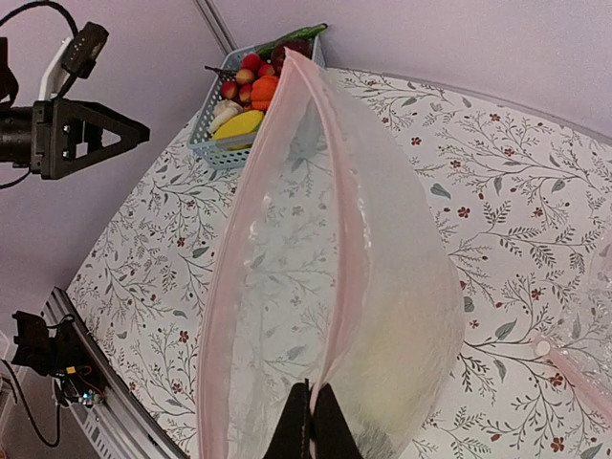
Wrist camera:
Query: which one is more distant the point at (510, 405) or the point at (484, 153)
Result: point at (484, 153)
Query: Which one is more in the foreground, the point at (453, 421) or the point at (474, 323)?
Result: point at (453, 421)
Query: Depth estimate for the point at (317, 60), please. [centimeters] Leave out the unit.
Result: 55.1
Query: how much farther is the point at (130, 13) compared to the point at (502, 409)
[centimeters] Leave out the unit.
Result: 24.3
Query: If you measured straight from the point at (502, 409) to the point at (453, 421) with a ruler, what would you get? [centimeters] Leave out the unit.
Result: 5.6
